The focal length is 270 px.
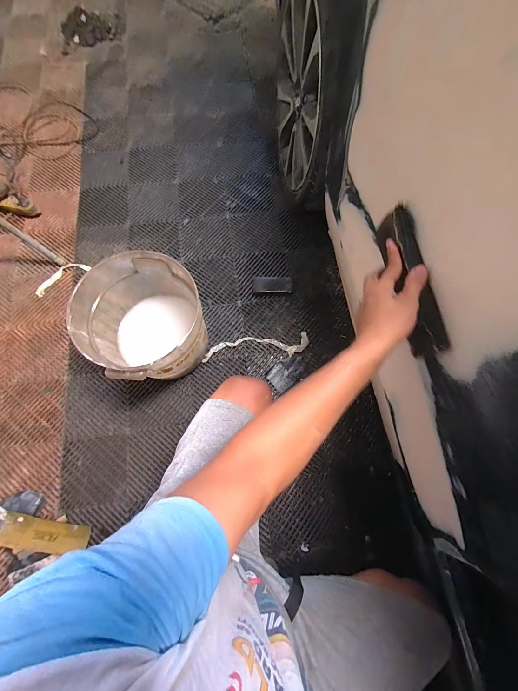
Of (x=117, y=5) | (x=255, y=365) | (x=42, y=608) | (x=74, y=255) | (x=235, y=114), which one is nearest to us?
(x=42, y=608)

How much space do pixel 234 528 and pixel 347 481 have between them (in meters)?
0.69

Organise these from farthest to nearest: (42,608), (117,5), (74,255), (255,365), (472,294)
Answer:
(117,5), (74,255), (255,365), (472,294), (42,608)

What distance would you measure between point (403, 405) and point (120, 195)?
1265mm

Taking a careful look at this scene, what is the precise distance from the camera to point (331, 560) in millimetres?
748

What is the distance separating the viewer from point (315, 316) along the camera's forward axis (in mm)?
975

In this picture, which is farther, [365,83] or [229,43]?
[229,43]

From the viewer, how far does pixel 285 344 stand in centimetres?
93.9

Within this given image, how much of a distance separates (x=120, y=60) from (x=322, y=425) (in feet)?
6.35

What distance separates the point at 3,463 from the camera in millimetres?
794

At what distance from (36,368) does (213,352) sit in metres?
0.58

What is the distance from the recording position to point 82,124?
1.20 m

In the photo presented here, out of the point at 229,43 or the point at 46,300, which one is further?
the point at 229,43

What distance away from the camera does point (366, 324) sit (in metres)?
0.37

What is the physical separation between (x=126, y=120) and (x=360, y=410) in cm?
160.0

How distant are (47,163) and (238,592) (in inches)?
62.42

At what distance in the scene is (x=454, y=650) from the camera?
1.721ft

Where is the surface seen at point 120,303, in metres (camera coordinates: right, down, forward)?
(-0.417, -0.125, 0.799)

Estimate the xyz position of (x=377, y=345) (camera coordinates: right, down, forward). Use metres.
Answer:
(0.153, 0.000, 0.344)

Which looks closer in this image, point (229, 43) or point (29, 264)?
point (29, 264)

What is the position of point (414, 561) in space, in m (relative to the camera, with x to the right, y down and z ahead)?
(0.329, 0.458, 0.563)

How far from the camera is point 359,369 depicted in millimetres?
341

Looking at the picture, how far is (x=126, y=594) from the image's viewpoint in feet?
0.54
